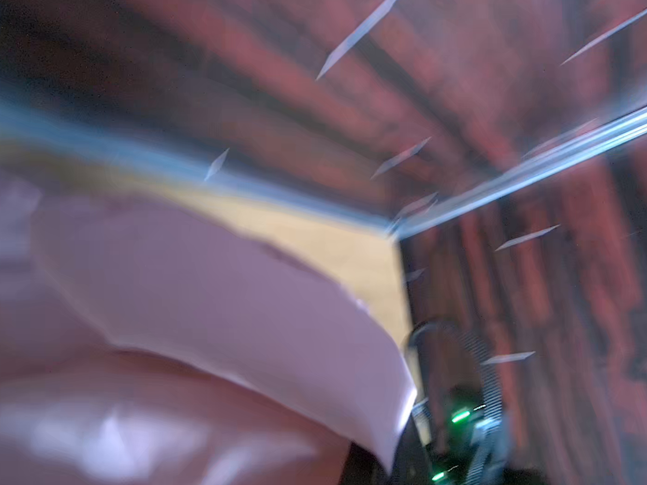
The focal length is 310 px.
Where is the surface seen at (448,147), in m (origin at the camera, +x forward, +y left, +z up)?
(0.529, -0.228, 0.161)

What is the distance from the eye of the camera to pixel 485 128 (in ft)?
1.573

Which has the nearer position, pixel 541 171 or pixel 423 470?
pixel 423 470

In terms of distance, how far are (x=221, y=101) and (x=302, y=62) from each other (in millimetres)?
117

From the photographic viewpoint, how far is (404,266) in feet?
2.765

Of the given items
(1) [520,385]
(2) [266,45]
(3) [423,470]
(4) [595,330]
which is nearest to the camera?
(3) [423,470]

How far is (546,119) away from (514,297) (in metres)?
0.346

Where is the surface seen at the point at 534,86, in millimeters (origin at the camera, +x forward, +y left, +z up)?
(395, -302, 210)

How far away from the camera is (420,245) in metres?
0.816

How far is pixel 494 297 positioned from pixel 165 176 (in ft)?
2.149

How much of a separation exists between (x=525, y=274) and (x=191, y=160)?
661 millimetres

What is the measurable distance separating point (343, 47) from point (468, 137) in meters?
0.289

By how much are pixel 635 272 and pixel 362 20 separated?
596 millimetres

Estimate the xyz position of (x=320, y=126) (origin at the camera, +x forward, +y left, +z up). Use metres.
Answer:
(0.457, -0.001, 0.156)

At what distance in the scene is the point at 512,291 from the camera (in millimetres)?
617

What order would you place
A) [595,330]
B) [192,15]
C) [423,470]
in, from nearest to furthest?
[423,470] < [192,15] < [595,330]

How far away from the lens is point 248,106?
415 mm

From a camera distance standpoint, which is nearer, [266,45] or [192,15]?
[192,15]

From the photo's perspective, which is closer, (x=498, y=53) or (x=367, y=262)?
(x=498, y=53)

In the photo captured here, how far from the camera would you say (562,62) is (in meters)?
0.354

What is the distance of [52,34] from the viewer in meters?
0.331

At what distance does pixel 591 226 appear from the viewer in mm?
518

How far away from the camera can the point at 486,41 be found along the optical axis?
0.325 m
